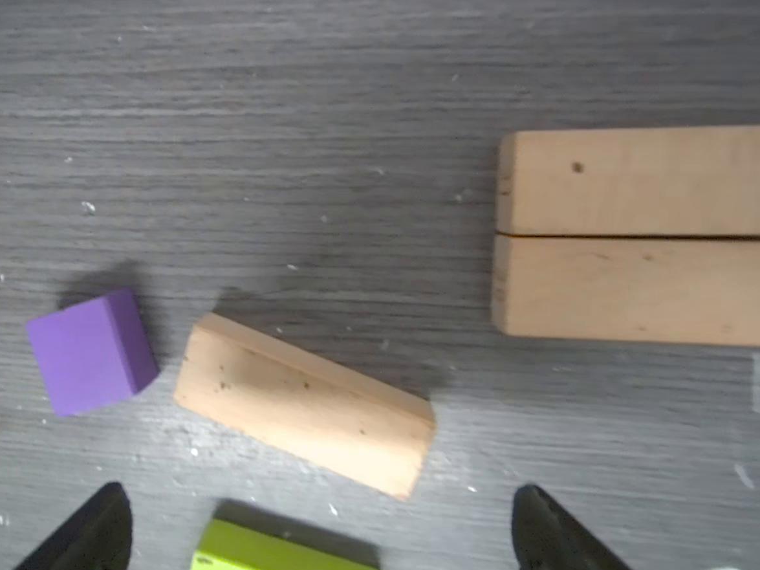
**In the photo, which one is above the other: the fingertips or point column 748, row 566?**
The fingertips

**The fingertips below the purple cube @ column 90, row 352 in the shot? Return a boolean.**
True

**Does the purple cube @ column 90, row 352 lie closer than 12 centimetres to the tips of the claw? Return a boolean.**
True

